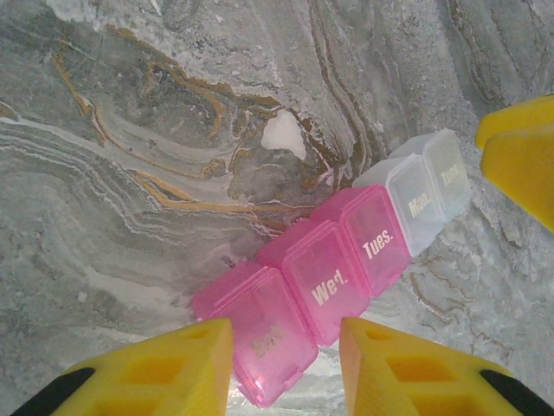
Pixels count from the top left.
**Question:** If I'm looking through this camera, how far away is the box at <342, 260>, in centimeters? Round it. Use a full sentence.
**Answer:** From the lens, the box at <342, 260> is about 12 cm away.

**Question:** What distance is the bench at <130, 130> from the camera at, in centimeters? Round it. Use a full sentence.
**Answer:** Measured from the camera, the bench at <130, 130> is 10 cm away.

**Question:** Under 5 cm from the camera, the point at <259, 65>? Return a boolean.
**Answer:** False

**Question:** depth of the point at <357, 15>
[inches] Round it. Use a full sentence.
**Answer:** The camera is separated from the point at <357, 15> by 6 in.

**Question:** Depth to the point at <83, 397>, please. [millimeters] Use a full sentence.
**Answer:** The distance between the lens and the point at <83, 397> is 55 mm.

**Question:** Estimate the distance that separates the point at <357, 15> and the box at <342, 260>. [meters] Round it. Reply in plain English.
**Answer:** Straight-line distance, the point at <357, 15> to the box at <342, 260>: 0.12 m.

